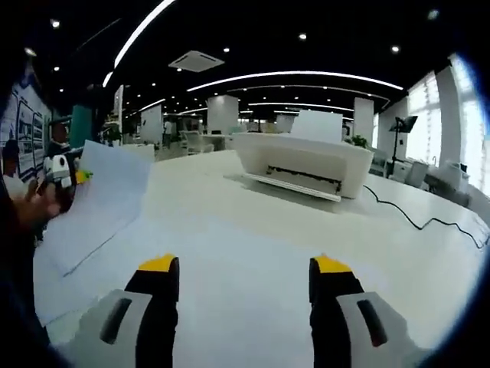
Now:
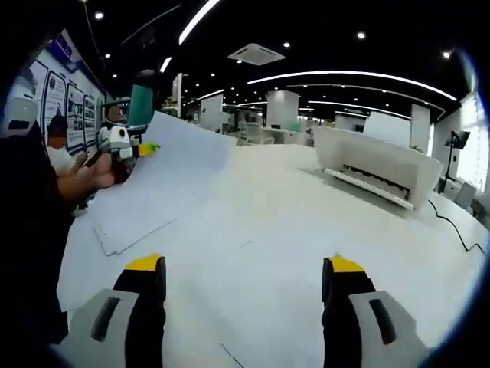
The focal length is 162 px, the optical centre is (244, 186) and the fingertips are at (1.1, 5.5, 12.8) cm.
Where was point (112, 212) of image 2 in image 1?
[61, 238]
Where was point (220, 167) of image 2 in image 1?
[144, 186]
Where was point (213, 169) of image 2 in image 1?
[139, 187]
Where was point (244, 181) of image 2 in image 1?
[165, 196]
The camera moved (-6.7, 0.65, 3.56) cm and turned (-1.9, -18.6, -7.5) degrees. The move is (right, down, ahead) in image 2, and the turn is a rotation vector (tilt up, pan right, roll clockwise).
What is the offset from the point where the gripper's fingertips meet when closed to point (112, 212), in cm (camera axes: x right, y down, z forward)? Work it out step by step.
In image 1: (61, 238)
Lens distortion: too large to triangulate
Depth ≈ 21.1 cm
Right of the camera ≈ -23.3 cm
Down from the camera ≈ 4.6 cm
Offset = (right, down, depth) - fingertips = (-23.3, 4.6, 21.1) - (1.1, 5.5, 12.8) = (-24.4, -0.9, 8.3) cm
Between the fingers? no
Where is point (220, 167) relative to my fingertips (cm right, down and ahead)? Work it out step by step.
In image 1: (144, 186)
Lens distortion: too large to triangulate
Depth ≈ 32.8 cm
Right of the camera ≈ -5.0 cm
Down from the camera ≈ -3.9 cm
Offset = (right, down, depth) - fingertips = (-5.0, -3.9, 32.8) - (1.1, 5.5, 12.8) = (-6.1, -9.4, 20.0) cm
Between the fingers? no
